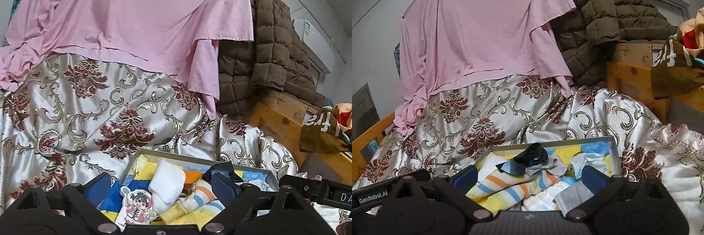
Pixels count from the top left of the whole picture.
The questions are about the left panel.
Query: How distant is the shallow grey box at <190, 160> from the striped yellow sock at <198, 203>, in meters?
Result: approximately 0.198 m
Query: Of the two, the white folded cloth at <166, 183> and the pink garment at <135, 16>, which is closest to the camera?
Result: the white folded cloth
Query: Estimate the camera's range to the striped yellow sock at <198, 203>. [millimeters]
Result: approximately 243 mm
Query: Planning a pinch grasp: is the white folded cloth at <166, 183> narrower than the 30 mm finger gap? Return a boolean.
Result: false
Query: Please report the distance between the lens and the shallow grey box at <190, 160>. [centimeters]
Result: approximately 43.7 cm
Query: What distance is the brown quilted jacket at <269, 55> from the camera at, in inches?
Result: approximately 21.9 in
